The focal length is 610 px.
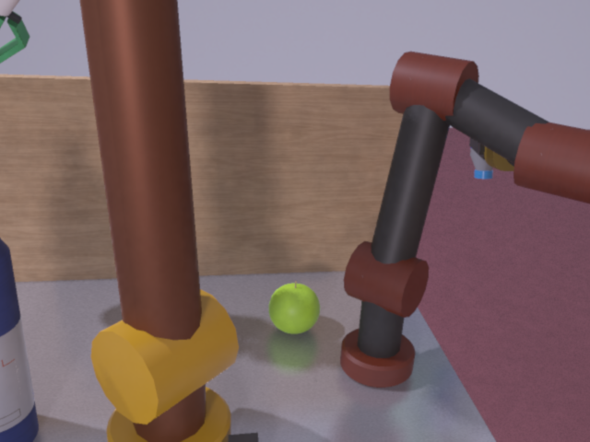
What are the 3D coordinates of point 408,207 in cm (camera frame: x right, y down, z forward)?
(14.3, -1.7, 76.1)

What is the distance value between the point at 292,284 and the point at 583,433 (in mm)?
1455

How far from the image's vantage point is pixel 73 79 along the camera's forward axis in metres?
0.92

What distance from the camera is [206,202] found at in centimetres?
102.9

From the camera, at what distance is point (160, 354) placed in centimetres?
61.0

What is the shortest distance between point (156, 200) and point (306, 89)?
0.47 meters

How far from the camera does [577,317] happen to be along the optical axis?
252.1cm

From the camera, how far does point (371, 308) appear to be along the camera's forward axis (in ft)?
2.63

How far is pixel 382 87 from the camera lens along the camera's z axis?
0.99 m

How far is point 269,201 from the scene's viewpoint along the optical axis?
1044 mm

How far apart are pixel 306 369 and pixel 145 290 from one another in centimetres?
33.2

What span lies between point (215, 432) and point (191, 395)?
0.06 m

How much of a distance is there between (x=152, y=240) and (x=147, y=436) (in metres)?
0.23

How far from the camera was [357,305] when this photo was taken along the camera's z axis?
101.4cm

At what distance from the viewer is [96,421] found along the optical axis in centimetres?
75.2

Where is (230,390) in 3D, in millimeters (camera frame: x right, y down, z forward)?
(-84, 224, 809)

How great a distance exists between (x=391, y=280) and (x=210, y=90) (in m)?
0.42

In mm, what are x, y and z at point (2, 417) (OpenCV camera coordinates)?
(-313, 211, 673)
